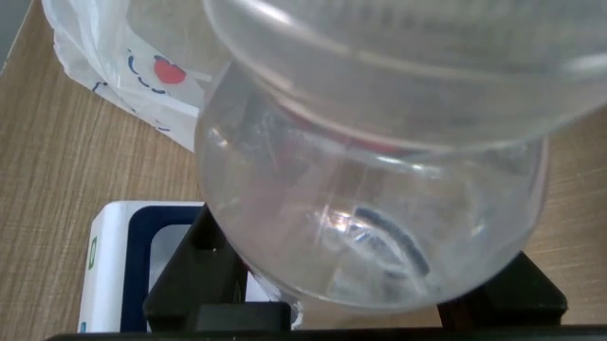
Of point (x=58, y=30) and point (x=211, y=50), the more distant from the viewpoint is point (x=211, y=50).
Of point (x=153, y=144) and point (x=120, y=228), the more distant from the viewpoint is point (x=153, y=144).
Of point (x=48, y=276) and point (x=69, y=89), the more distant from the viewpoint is point (x=69, y=89).
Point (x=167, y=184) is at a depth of two hundred sixty-two millimetres.
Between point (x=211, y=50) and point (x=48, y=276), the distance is two hundred forty-two millimetres.
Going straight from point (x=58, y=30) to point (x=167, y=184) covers one hundred forty-eight millimetres.
